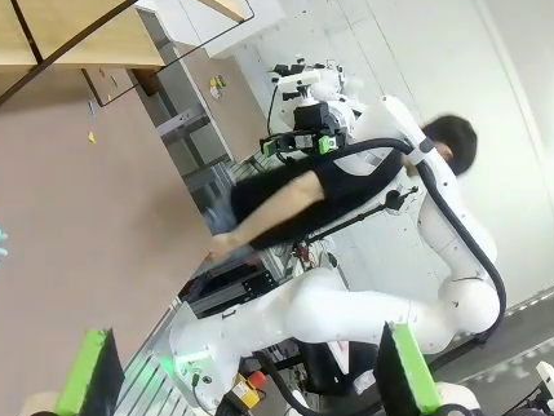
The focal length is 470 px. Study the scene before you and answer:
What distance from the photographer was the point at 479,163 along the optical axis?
3.519 meters

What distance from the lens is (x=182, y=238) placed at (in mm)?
1003

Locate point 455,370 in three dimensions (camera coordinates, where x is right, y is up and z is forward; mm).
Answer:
(1496, -1338, 3561)

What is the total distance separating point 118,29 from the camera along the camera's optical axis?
714 mm

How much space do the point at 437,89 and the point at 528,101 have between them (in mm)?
729

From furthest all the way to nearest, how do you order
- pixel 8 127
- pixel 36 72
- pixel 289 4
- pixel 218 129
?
pixel 289 4 → pixel 218 129 → pixel 8 127 → pixel 36 72

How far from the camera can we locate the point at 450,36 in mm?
3250

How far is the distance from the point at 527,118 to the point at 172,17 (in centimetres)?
274.7

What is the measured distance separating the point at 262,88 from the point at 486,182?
6.379 ft

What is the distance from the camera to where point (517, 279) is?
378.1 cm

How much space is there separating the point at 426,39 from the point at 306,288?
295.6 cm

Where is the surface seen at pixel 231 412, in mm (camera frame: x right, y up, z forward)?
(-110, -516, 1101)

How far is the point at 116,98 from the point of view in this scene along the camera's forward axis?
958 mm

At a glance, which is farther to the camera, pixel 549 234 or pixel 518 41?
pixel 549 234

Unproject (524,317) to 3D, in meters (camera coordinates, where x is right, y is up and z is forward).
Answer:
(2.215, -0.957, 3.701)

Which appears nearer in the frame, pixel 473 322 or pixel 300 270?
pixel 473 322

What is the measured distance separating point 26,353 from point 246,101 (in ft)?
7.776

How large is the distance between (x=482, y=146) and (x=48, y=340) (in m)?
3.585

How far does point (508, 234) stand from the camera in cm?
366.2

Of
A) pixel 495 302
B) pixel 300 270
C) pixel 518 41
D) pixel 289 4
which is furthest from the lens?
pixel 289 4

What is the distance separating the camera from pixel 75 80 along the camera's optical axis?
839 mm

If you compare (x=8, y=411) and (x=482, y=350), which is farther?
(x=482, y=350)

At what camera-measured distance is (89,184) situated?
75.8cm
